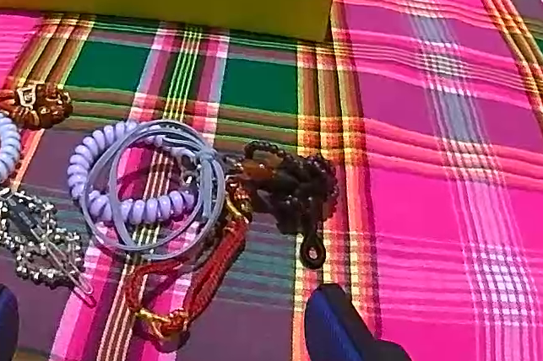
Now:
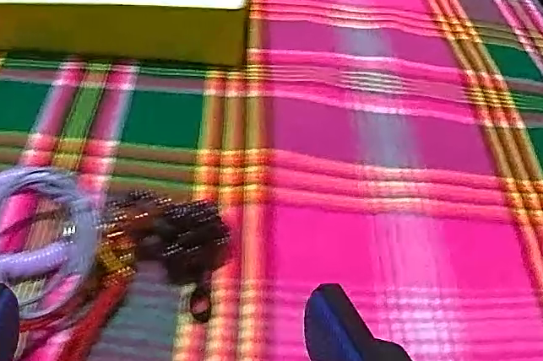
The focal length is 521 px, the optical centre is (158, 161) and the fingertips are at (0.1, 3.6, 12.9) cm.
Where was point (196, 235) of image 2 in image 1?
[311, 187]
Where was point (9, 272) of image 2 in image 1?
[130, 218]
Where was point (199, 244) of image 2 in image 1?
[312, 195]
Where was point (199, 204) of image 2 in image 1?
[312, 159]
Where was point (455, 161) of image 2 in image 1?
[517, 140]
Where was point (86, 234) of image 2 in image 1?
[208, 183]
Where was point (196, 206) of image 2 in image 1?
[310, 160]
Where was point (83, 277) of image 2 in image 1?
[208, 223]
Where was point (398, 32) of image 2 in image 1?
[459, 22]
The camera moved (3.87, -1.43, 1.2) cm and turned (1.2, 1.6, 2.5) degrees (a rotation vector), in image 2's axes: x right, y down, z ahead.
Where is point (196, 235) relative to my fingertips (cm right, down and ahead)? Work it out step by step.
Same point in image 1: (311, 187)
Lens distortion: small
Corrected for the turn = (311, 187) rotated by (-1.2, -1.6, -2.5) degrees = (297, 191)
Disparity in x = 297 - 196 = 101 px
Pixels from centre = 297 - 158 = 139 px
Depth = (focal length * move right - pixels from centre * move ahead) / disparity = (521 * 3.87 - 139 * 1.2) / 101 = (2016.27 - 166.8) / 101 = 1849.47 / 101 = 18.3 cm
Right of the camera = (x - centre x) * depth / focal length = (196 - 158) * 18.3 / 521 = 1.3 cm
Down from the camera = (y - centre y) * depth / focal length = (235 - 161) * 18.3 / 521 = 2.6 cm
Offset = (right, down, depth) - fingertips = (1.3, 2.6, 18.3) - (0.1, 3.6, 12.9) = (1.2, -1.0, 5.4) cm
If I closed now, would that point be between the fingertips? no
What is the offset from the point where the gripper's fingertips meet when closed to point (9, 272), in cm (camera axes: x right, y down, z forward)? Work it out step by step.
Same point in image 1: (130, 218)
Lens distortion: small
Corrected for the turn = (130, 218) rotated by (-1.2, -1.6, -2.5) degrees = (118, 231)
Disparity in x = 118 - 9 = 109 px
Pixels from centre = 118 - 158 = -40 px
Depth = (focal length * move right - pixels from centre * move ahead) / disparity = (521 * 3.87 - (-40) * 1.2) / 109 = (2016.27 - (-48)) / 109 = 2064.27 / 109 = 18.9 cm
Right of the camera: about -5.7 cm
Down from the camera: about 4.2 cm
Offset = (right, down, depth) - fingertips = (-5.7, 4.2, 18.9) - (0.1, 3.6, 12.9) = (-5.8, 0.6, 6.0) cm
If I closed now, would that point be between the fingertips? no
